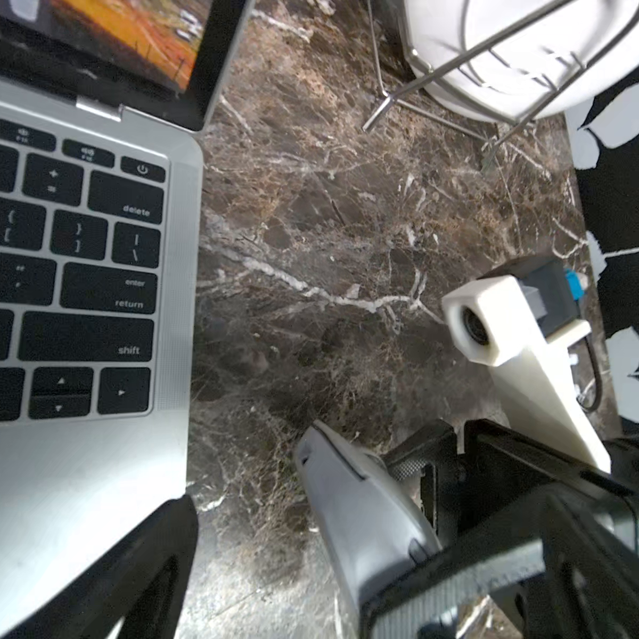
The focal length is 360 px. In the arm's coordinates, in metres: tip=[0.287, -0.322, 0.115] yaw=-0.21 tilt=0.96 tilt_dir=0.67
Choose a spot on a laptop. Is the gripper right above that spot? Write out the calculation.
Laptop: pixel (36, 107)
Where the gripper would land: (309, 492)
Gap right in the image ≈ -0.084 m
Gap up in the image ≈ 0.129 m
Image right, in the arm's axes = (cos(yaw), sin(yaw)) = (cos(-0.21), sin(-0.21)) = (0.978, -0.208)
Image up, in the arm's axes = (-sin(yaw), cos(yaw)) = (0.208, 0.978)
Move = gap right × image right + gap up × image up = -0.084 × (0.978, -0.208) + 0.129 × (0.208, 0.978) = (-0.055, 0.144) m
Goal = tip + move = (0.287, -0.322) + (-0.055, 0.144) = (0.232, -0.178) m
Length of the move = √((-0.055)² + 0.144²) = 0.154 m
Lined up (within 0.02 m)? 0.154 ≥ 0.02, so no
